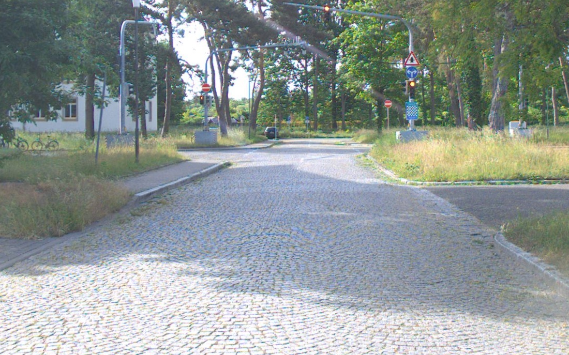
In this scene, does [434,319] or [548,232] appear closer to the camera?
[434,319]

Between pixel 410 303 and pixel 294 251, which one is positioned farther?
pixel 294 251

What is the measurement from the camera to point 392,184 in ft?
74.8

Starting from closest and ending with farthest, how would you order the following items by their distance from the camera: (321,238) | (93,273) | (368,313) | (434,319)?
(434,319)
(368,313)
(93,273)
(321,238)

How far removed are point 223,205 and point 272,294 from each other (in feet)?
28.8

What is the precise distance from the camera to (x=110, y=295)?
8.02 m

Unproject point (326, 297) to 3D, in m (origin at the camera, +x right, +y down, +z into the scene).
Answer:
(0.38, 1.03, 7.54)

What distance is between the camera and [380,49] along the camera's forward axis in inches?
2820

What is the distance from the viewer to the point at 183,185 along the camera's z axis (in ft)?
75.1

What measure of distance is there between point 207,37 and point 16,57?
45526mm

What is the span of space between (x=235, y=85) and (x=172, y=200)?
62.2 meters

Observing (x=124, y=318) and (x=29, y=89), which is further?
(x=29, y=89)

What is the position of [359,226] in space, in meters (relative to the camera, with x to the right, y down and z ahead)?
(1.14, 0.72, 12.76)

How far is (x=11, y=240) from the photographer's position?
41.1 feet

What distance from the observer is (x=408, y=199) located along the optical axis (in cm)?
1755

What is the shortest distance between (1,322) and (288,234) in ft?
17.4

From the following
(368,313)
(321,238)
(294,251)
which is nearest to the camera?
(368,313)

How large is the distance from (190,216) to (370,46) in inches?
2311

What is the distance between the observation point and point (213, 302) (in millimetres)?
7460

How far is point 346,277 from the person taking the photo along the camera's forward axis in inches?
338

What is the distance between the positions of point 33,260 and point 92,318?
4.14 metres

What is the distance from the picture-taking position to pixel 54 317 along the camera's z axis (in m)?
7.11

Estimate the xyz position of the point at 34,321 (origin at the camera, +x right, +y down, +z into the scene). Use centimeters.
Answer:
(-203, 111, 703)
